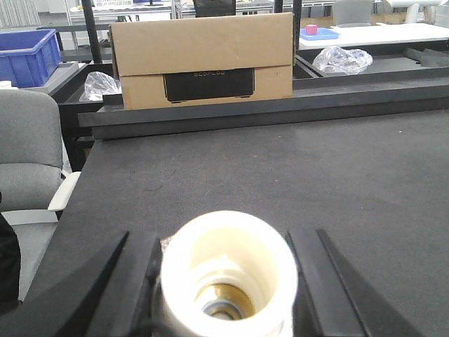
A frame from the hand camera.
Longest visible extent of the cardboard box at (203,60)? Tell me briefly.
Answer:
around 46.7 cm
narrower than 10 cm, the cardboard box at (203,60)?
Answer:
no
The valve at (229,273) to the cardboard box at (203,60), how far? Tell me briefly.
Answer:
I get 84.1 cm.
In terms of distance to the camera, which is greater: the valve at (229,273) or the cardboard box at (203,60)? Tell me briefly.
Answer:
The cardboard box, I'd say.
